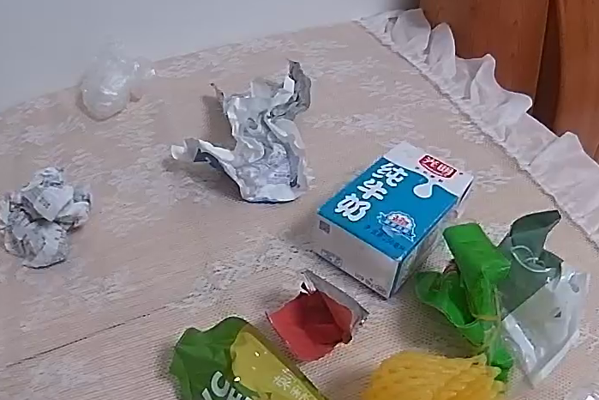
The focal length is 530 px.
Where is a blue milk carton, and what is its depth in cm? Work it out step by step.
Pixel: (374, 230)
Endpoints: (349, 182), (433, 241)
Apparent size = sqrt((433 - 349)**2 + (241 - 182)**2) = 103 px
Physical size ~ 6.7 cm
Distance from the camera = focal length * physical size / apparent size = 530 * 6.7 / 103 = 34.5 cm
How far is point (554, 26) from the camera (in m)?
0.526
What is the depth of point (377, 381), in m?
0.248
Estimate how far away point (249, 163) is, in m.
0.375
